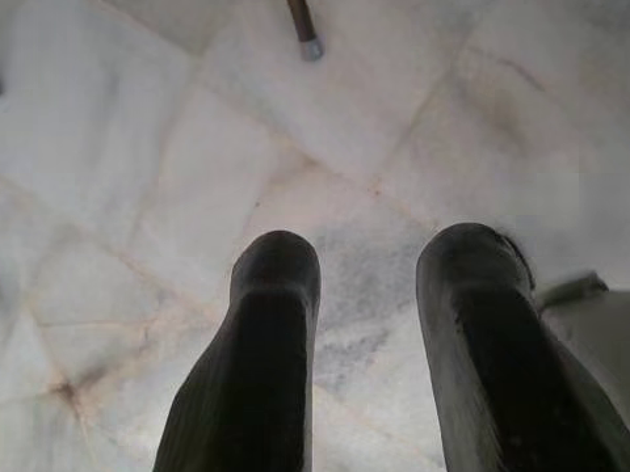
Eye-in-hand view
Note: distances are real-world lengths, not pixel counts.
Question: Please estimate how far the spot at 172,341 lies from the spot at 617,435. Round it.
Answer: Approximately 61 centimeters

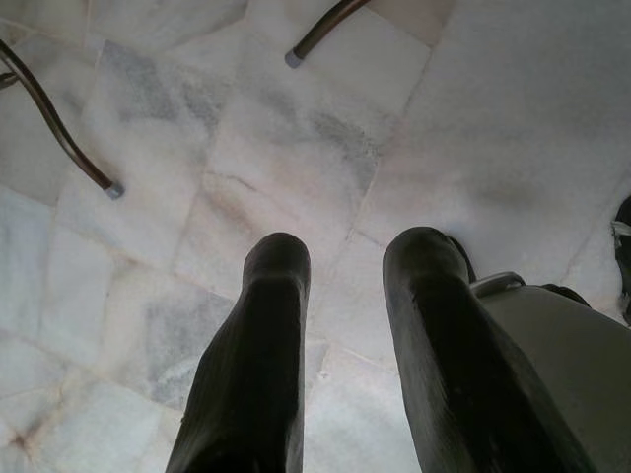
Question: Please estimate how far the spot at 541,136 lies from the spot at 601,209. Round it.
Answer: Approximately 12 centimeters

